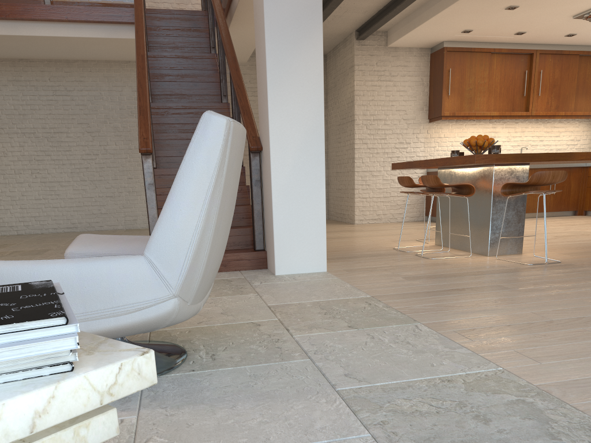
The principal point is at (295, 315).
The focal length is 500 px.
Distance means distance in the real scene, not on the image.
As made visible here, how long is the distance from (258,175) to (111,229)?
582 cm

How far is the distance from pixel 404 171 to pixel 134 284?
25.5 feet

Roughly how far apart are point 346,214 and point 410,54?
276cm

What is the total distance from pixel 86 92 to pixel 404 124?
548cm

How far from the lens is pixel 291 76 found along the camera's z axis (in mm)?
3835

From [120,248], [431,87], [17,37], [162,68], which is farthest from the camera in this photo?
[431,87]

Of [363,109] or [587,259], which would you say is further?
[363,109]

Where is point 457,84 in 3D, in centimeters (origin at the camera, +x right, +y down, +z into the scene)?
(262, -372, 811)

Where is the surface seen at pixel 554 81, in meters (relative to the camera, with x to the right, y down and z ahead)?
(4.37, -3.94, 8.49)

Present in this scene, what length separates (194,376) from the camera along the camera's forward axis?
2.03 m

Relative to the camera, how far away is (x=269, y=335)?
2538 mm

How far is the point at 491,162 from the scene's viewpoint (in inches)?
165

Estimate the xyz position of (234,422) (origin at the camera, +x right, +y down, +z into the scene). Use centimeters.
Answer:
(-20, 35, 162)

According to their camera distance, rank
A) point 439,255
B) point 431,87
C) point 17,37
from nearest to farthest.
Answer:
point 439,255 < point 17,37 < point 431,87

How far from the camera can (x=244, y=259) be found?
4.44 metres

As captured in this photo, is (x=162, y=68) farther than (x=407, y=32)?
No

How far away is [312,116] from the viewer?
3944 mm

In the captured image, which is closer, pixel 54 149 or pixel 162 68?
pixel 162 68

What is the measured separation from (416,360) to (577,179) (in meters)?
8.46

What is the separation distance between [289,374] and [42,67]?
883cm

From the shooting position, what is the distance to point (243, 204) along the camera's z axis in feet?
16.6

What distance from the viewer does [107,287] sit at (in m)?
1.69

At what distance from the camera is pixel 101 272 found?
1685mm
